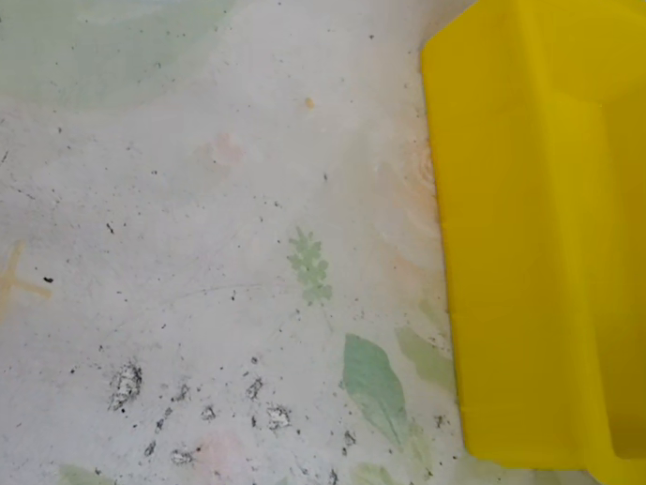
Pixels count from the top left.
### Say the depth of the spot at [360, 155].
34.9 centimeters

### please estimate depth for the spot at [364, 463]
29.6 centimeters

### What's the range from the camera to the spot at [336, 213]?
32.8 centimeters

